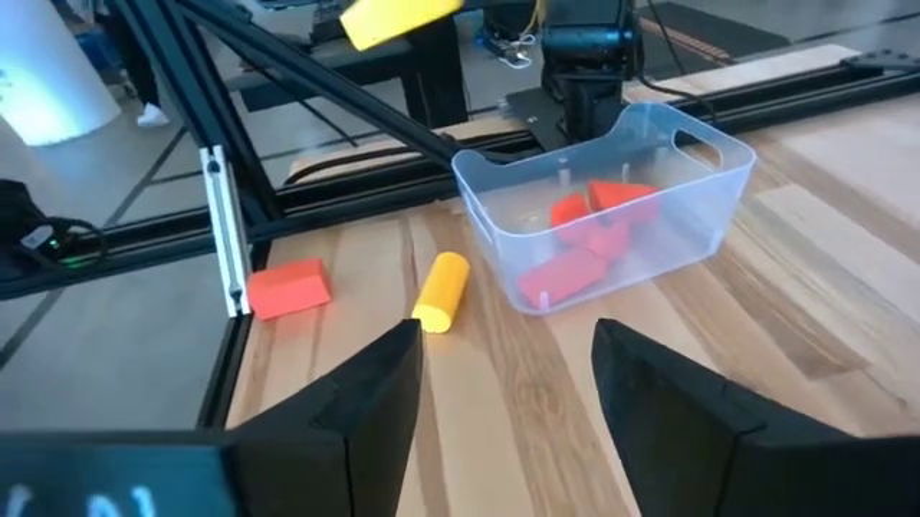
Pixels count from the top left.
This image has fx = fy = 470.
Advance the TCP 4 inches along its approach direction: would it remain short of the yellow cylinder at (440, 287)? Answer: Yes
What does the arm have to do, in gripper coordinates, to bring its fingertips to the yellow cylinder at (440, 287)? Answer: Left by 1.2 inches / down by 3.4 inches / forward by 8.8 inches
